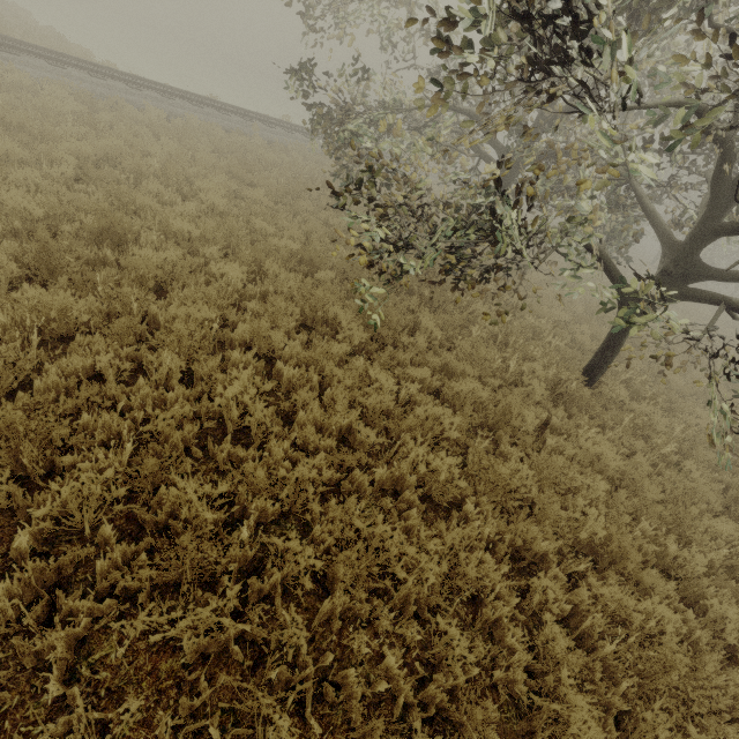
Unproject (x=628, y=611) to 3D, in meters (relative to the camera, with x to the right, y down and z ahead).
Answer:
(2.66, 2.48, 3.79)

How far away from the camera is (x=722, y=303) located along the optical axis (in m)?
5.68

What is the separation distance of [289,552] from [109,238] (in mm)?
6441

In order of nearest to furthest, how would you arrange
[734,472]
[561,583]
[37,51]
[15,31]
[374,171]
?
1. [561,583]
2. [374,171]
3. [734,472]
4. [37,51]
5. [15,31]

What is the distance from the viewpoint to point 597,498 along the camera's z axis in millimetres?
5441

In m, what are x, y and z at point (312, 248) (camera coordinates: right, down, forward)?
(-1.21, -2.56, 7.83)

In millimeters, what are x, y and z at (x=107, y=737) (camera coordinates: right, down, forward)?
(-1405, 1976, 1985)

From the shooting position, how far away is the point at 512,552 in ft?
14.3

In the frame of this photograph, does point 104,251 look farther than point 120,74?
No

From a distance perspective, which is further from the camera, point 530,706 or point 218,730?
point 530,706

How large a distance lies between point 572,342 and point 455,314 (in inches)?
199

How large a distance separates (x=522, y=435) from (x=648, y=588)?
2577mm

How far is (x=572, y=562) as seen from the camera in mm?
4660

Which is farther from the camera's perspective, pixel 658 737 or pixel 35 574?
pixel 658 737

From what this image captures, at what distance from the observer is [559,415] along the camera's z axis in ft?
22.8

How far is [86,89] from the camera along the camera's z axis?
12.8 meters

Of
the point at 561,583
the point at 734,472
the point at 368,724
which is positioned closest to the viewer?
the point at 368,724

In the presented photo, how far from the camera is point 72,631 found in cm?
245

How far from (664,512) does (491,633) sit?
11.8ft

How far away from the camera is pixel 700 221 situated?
5.84 m

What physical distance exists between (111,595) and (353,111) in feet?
35.1

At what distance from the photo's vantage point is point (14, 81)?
35.3ft
